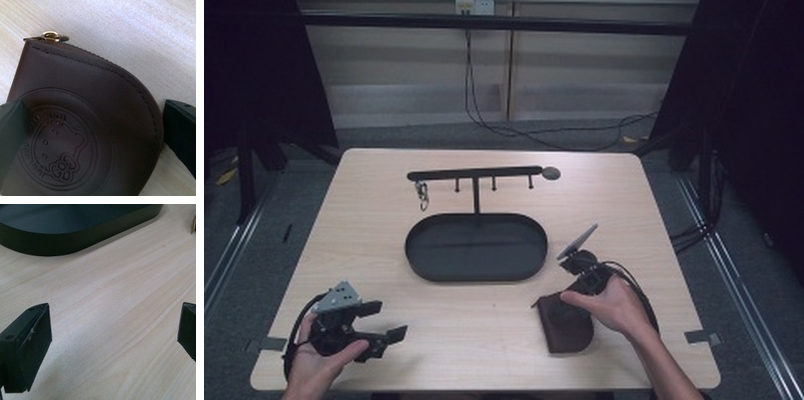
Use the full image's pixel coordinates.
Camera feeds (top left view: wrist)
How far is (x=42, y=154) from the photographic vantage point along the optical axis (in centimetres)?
9.2

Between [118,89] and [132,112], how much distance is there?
0.46 inches

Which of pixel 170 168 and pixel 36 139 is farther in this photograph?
pixel 170 168

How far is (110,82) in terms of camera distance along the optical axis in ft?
0.257

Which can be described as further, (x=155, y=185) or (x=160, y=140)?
(x=155, y=185)

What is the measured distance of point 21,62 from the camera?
0.088m

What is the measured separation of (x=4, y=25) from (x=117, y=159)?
111mm

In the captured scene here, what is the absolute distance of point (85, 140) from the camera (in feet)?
0.281

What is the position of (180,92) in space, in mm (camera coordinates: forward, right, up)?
(100, 44, 3)

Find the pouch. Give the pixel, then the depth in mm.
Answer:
[84, 126], 84 mm

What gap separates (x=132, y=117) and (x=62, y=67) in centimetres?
3.9

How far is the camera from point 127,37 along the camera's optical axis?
3.93 inches

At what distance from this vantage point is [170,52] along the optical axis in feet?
0.319

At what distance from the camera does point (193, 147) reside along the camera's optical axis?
0.075 metres

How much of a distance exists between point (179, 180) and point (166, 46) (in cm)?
7.7

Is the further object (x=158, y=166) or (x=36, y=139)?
(x=158, y=166)

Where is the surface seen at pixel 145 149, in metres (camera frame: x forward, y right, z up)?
(0.081, 0.020, -0.023)

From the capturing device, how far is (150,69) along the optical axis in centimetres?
10.0
